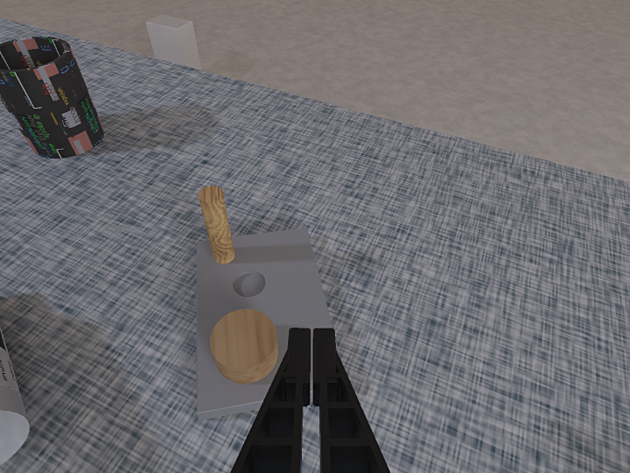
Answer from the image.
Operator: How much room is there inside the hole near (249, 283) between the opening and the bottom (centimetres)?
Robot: 0.4
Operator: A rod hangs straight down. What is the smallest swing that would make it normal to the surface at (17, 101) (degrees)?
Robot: 89
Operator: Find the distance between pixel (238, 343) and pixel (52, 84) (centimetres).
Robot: 26.7
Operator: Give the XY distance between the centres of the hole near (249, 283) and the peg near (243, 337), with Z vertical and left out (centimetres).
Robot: 4.9
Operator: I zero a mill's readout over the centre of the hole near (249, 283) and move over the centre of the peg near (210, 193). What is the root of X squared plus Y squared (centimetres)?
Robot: 3.0
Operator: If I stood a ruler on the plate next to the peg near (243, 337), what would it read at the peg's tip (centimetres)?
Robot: 1.9
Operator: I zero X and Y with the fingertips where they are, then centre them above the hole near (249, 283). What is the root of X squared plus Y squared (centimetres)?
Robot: 8.9
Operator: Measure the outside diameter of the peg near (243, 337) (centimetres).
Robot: 3.6
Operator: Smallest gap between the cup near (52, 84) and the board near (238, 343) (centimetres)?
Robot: 17.1
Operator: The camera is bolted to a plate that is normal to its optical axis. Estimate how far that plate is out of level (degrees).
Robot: 42
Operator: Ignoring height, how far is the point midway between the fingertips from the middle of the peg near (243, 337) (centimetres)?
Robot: 4.7
